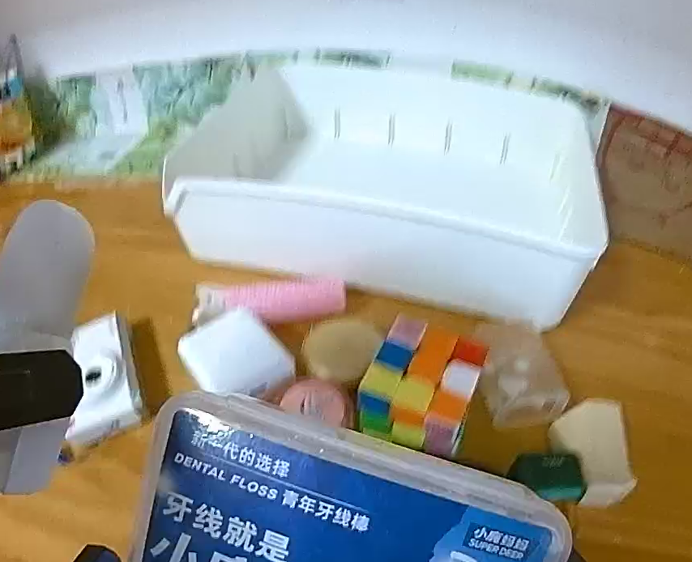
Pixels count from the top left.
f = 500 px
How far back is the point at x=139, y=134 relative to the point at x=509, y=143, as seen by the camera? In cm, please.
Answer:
11.7 centimeters.
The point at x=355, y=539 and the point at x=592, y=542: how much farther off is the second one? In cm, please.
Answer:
14.0 centimeters.
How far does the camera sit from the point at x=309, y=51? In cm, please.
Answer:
48.1 centimeters.
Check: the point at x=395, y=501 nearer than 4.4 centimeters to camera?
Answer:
No.
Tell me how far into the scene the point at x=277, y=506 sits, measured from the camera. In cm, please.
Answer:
8.9 centimeters.
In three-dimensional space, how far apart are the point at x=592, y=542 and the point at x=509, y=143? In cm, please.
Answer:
38.1 centimeters.
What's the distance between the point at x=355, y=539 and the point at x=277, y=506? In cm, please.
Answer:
1.7 centimeters.
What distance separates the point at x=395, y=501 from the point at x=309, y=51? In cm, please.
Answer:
48.8 centimeters.
